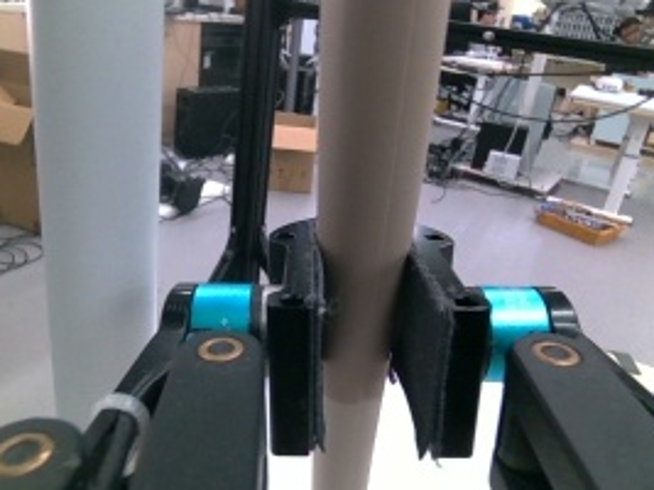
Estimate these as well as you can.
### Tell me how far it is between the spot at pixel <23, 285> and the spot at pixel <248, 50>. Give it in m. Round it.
1.1 meters.

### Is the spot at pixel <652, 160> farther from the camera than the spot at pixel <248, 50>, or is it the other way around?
The spot at pixel <652, 160>.

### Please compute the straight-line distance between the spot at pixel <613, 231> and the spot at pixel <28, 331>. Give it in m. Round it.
2.9 meters.

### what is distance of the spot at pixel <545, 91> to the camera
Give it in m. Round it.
3.5 meters.

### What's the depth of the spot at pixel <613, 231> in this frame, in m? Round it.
3.0 meters.

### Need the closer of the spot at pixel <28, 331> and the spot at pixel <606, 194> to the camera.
The spot at pixel <28, 331>.

